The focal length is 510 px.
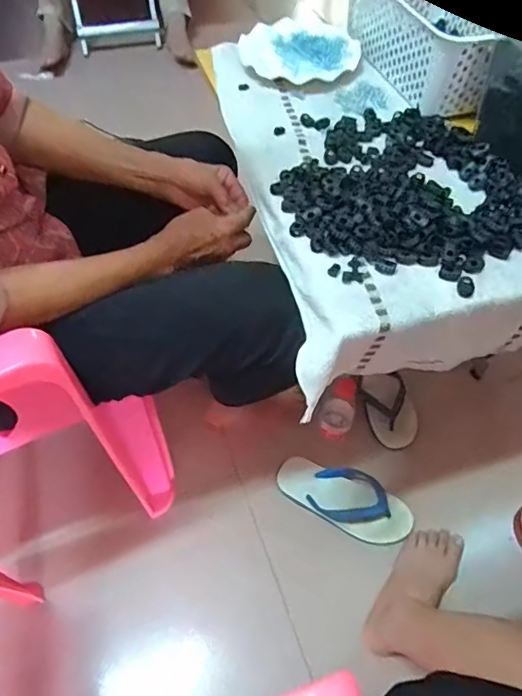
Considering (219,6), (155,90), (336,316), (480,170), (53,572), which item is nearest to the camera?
(336,316)

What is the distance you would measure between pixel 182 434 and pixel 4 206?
51.0cm

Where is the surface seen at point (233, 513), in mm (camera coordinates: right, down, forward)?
(-46, 281, 868)

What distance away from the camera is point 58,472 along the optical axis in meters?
0.897

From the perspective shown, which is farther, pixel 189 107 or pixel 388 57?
pixel 189 107

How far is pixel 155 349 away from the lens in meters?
0.583

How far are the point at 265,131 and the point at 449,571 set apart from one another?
706mm

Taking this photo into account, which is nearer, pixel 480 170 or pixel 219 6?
pixel 480 170

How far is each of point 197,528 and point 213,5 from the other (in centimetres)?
212.6

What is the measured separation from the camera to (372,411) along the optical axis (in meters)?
0.959

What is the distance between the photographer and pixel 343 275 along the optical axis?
0.528 m

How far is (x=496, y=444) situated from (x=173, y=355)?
767 millimetres

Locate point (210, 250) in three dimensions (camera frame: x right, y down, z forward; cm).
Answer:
(-6.2, -12.0, 63.4)

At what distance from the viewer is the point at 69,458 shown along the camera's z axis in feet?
2.983

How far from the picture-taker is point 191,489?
94.7 centimetres

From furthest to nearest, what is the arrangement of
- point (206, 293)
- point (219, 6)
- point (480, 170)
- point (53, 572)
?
point (219, 6)
point (53, 572)
point (480, 170)
point (206, 293)

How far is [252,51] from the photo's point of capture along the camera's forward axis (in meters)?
0.751

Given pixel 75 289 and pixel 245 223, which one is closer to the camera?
pixel 75 289

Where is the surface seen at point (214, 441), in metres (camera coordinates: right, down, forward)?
(-0.086, 0.172, 0.948)

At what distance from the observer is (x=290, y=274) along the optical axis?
1.833 ft

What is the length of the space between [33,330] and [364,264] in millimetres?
345

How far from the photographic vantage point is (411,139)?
651 mm

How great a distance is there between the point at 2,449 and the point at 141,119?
145.5cm
